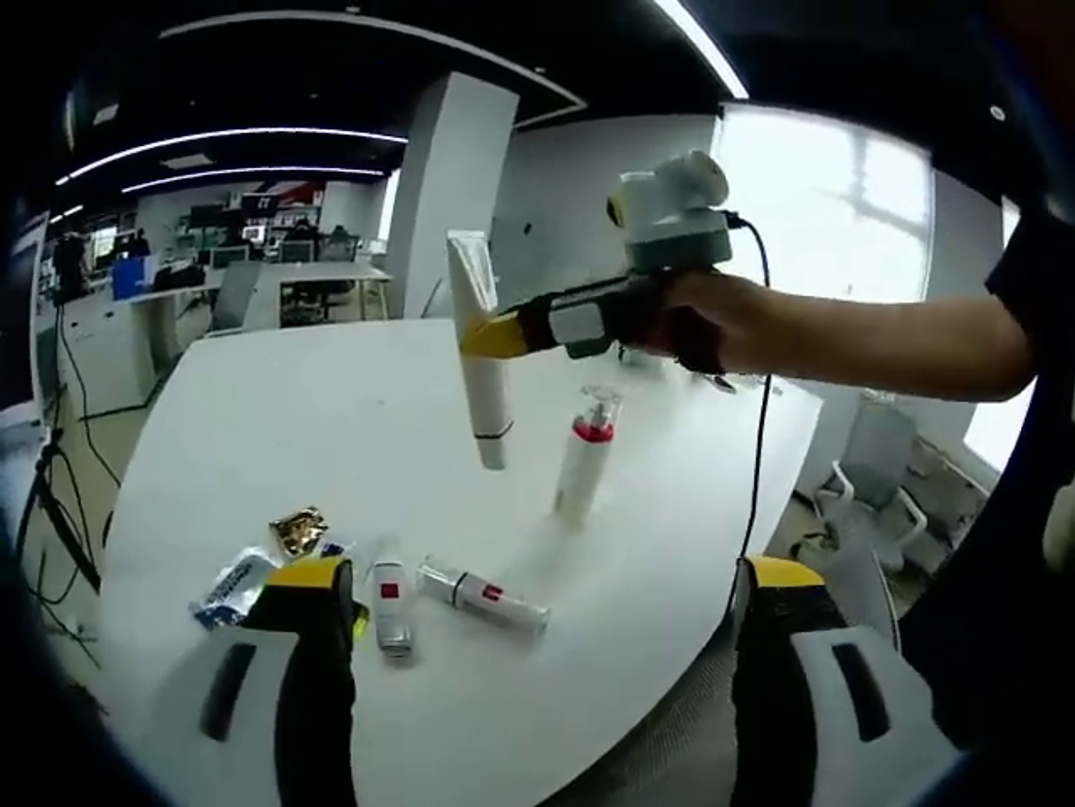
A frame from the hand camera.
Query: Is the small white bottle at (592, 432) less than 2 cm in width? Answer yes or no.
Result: no
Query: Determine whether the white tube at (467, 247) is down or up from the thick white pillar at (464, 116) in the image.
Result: down
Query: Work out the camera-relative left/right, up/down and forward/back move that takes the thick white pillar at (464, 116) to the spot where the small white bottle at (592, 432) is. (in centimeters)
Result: 72.5 cm to the right, 240.2 cm down, 182.5 cm back
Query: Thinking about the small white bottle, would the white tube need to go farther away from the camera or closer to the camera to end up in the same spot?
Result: farther
